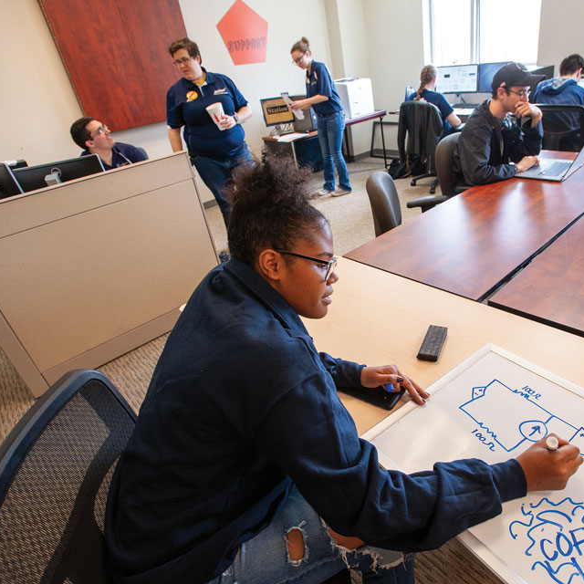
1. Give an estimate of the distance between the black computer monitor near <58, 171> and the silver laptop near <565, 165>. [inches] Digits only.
89.1
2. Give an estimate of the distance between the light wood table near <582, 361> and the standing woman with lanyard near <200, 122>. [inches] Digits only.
102.3
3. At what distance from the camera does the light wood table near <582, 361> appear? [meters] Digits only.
1.162
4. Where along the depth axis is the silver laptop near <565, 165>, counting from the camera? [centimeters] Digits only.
225.4
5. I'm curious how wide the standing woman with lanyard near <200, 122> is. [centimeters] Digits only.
52.9
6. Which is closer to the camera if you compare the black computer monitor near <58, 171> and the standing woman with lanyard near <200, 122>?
black computer monitor
